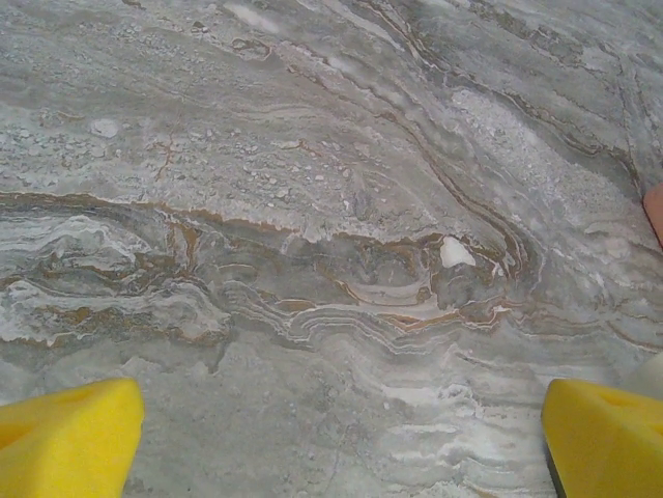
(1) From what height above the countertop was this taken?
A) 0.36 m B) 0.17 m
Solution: B
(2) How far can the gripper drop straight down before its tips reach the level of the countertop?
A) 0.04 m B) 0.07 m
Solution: B
